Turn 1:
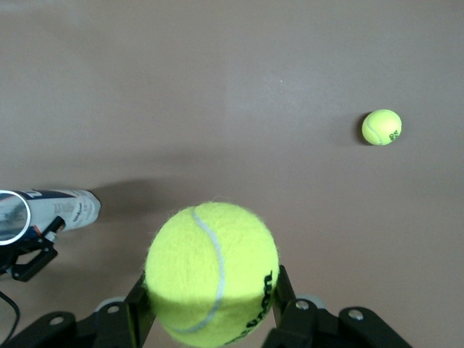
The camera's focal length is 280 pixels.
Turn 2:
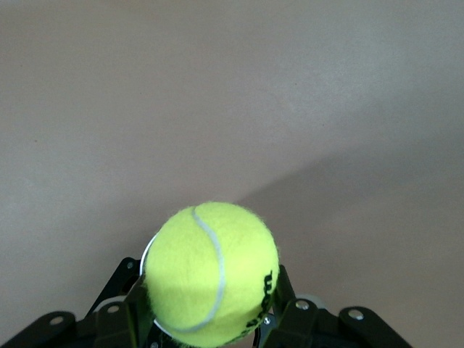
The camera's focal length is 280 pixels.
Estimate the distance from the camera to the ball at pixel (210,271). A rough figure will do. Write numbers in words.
one hundred nineteen millimetres
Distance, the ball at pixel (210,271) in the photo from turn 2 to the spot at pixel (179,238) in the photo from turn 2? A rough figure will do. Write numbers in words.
twenty-two millimetres
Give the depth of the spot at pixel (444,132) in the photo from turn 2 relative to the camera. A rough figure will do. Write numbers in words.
three hundred sixty-seven millimetres
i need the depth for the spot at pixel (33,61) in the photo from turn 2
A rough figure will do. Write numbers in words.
three hundred forty-one millimetres
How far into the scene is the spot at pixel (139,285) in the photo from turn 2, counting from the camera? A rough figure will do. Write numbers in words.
one hundred thirty-two millimetres
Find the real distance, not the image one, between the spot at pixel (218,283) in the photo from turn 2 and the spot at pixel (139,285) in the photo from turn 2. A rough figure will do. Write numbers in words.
forty-one millimetres
